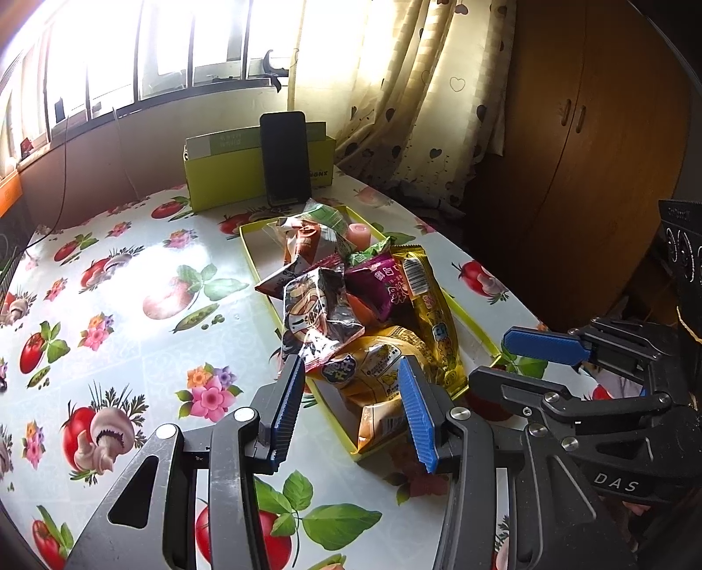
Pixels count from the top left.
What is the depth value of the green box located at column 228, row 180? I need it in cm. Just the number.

38.6

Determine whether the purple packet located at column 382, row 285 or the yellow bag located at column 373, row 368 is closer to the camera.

yellow bag

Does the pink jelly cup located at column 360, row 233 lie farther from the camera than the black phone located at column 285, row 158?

No.

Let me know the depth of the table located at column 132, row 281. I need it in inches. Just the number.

10.3

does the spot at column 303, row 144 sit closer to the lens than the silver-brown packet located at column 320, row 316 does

No.

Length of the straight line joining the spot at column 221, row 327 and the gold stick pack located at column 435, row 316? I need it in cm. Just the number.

19.3

